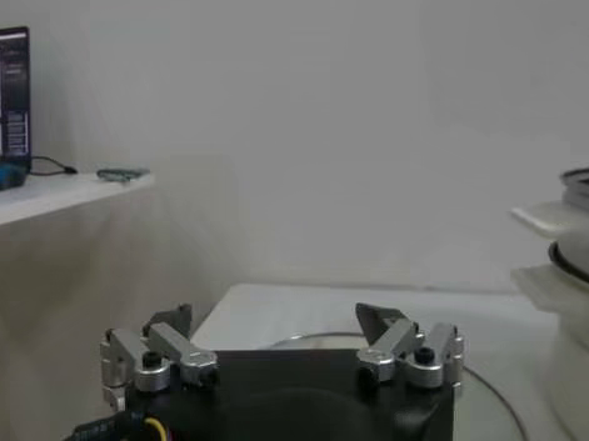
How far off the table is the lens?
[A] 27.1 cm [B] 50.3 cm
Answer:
A
